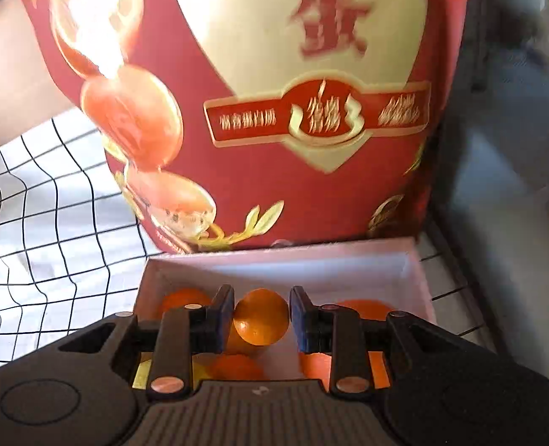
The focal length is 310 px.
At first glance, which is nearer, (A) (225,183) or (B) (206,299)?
(A) (225,183)

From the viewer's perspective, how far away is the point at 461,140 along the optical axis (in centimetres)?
19.5

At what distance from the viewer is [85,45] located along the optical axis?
130 mm

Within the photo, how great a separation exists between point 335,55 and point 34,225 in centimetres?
33.7

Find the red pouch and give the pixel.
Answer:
(257, 103)

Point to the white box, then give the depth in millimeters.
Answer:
(282,261), 213 millimeters

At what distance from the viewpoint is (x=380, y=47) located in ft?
0.39

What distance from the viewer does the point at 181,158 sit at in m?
0.17

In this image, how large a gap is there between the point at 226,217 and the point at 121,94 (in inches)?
4.01

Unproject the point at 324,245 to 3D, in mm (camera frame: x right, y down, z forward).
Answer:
(33, 15, 204)

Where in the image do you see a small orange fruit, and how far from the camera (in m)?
(262, 315), 0.136 m

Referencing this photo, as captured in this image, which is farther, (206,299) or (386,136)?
(206,299)

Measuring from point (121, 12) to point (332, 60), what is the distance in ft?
0.35

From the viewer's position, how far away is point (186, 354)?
68 millimetres

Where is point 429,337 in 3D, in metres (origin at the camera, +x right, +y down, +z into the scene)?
(0.043, 0.032, 0.076)

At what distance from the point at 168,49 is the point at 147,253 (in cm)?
23.3

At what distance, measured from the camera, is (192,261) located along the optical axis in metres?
0.22

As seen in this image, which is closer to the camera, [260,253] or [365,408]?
[365,408]

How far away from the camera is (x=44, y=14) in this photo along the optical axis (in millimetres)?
120

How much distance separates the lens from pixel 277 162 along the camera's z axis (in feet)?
0.55
